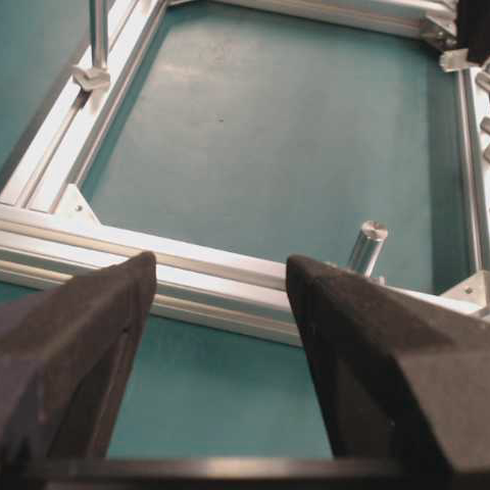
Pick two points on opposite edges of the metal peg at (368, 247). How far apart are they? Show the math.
True size ≈ 1.2 cm
Endpoints: (355, 242), (380, 252)
Apparent size = √((380 − 355)² + (252 − 242)²) = 27 px
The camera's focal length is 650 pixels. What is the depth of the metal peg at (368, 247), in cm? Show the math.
Distance from the camera = focal length × true size ÷ apparent size = 650 × 1.2 ÷ 27 = 28.9 cm
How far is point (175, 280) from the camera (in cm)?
33.7
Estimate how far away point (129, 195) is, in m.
0.410
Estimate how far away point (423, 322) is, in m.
0.092
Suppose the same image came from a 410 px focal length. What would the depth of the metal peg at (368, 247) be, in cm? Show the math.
Distance from the camera = focal length × true size ÷ apparent size = 410 × 1.2 ÷ 27 = 18.2 cm
